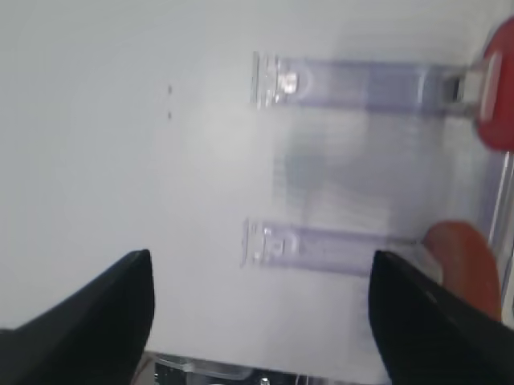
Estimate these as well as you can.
how far ahead of the gripper tips is the tomato slice near (499, 96) along its axis
Measure in millimeters. Roughly is fine. Write numbers in words.
One hundred ten millimetres

need to line up on the tomato slice near (499, 96), how much each way
Measure in millimeters. Roughly is fine. Write numbers in words.
Right by one hundred thirty millimetres / up by thirty-one millimetres

